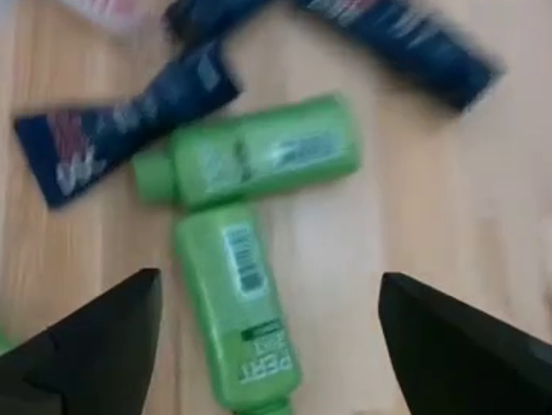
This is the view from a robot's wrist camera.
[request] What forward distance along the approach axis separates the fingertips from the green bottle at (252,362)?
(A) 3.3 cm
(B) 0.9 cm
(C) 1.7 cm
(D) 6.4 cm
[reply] (D) 6.4 cm
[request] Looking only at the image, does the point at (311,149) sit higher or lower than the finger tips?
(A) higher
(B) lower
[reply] (A) higher
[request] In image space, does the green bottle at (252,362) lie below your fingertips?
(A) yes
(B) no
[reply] (A) yes
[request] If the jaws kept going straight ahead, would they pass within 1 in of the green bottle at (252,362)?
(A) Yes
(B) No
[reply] (B) No
